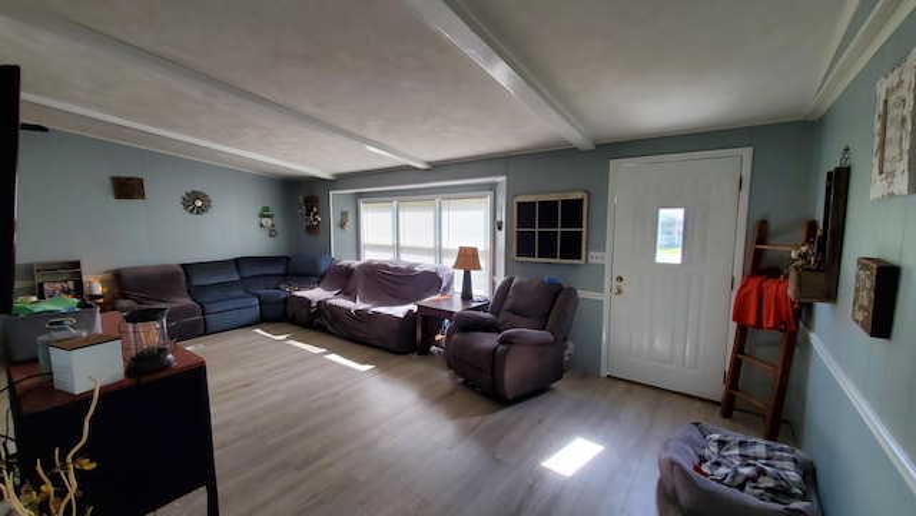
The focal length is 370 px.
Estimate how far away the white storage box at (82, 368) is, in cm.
131.2
